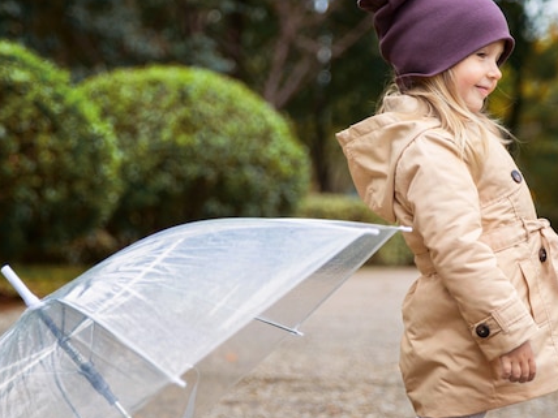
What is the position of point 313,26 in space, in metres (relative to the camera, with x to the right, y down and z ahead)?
(0.56, -2.95, 15.96)

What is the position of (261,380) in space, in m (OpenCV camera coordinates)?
(-0.09, 0.84, 4.86)

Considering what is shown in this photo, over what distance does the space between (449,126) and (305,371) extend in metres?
3.08

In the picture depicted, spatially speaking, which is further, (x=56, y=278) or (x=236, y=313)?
(x=56, y=278)

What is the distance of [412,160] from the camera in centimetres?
217

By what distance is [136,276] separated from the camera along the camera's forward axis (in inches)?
79.8

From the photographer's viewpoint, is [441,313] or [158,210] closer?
[441,313]

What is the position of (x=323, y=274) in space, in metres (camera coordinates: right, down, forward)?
(0.09, 0.13, 2.02)

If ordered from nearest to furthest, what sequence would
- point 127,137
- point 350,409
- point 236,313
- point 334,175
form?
point 236,313, point 350,409, point 127,137, point 334,175

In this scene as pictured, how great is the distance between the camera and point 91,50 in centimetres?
1325

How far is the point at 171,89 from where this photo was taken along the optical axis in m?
10.1

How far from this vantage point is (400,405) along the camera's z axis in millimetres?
4306

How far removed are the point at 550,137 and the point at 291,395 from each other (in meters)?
23.6

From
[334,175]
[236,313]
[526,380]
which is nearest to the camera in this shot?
[236,313]

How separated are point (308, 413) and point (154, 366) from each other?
2457 mm

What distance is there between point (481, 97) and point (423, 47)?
19 cm

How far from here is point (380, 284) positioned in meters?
10.3

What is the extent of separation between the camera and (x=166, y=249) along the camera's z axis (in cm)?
207

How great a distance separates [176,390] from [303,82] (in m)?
14.6

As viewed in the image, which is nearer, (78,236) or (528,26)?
(78,236)

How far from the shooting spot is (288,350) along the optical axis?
5812 mm

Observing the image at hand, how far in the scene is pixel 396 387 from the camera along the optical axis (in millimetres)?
4755

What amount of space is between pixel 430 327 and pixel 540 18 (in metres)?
15.7
